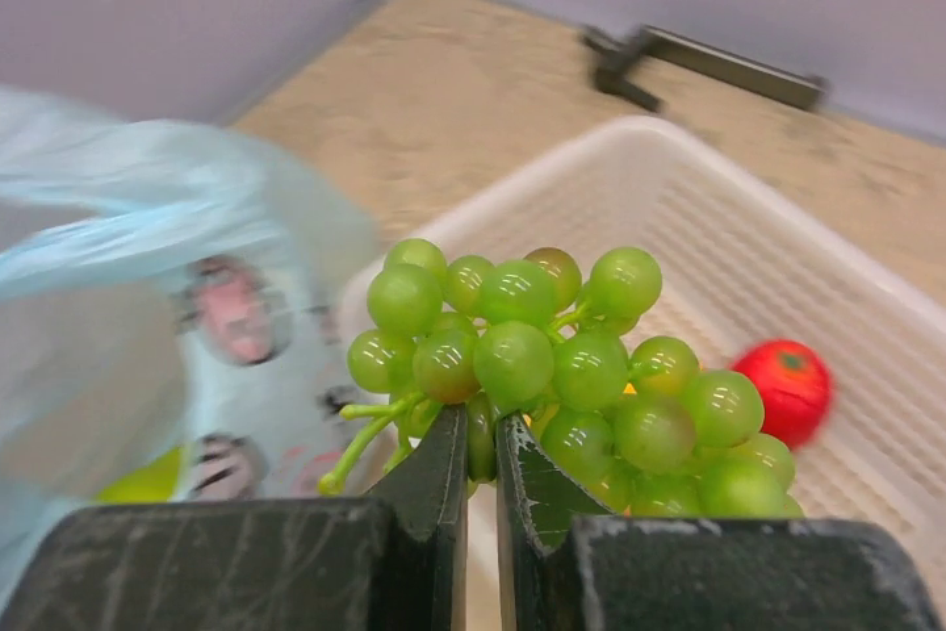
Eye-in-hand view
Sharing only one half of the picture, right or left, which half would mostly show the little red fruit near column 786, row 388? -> Right.
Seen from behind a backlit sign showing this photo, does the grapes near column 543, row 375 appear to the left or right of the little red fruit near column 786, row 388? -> Right.
